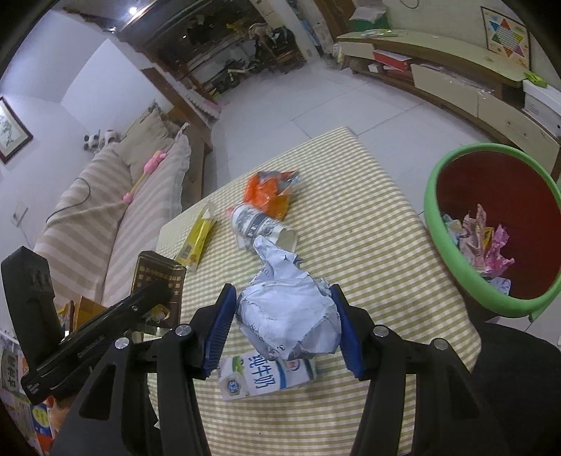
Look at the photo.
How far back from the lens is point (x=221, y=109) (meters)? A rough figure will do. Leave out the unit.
2.81

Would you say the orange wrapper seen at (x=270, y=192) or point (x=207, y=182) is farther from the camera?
point (x=207, y=182)

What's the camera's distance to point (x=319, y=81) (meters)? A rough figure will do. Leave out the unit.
1.71

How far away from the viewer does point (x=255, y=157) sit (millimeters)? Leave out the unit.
1411

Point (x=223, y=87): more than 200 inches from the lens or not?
No.

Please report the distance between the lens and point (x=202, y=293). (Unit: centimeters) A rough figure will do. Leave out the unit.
35

